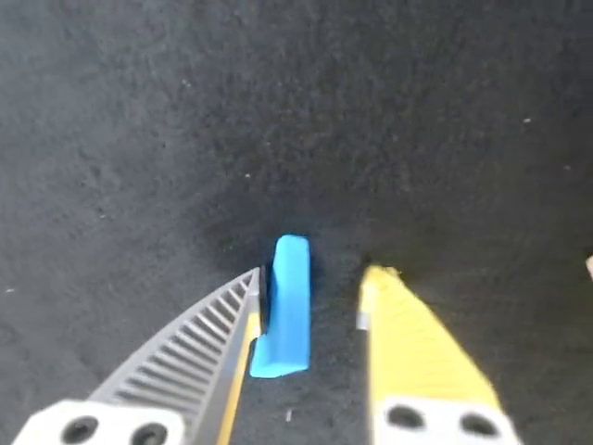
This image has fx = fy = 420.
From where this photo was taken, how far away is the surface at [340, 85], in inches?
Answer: 4.0 in
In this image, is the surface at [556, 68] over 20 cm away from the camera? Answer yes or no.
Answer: no
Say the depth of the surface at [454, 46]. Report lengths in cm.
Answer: 9.7 cm
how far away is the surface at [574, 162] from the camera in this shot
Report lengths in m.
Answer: 0.105 m
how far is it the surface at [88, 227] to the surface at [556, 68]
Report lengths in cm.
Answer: 12.7 cm
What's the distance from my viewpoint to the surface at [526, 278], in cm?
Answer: 11.8 cm
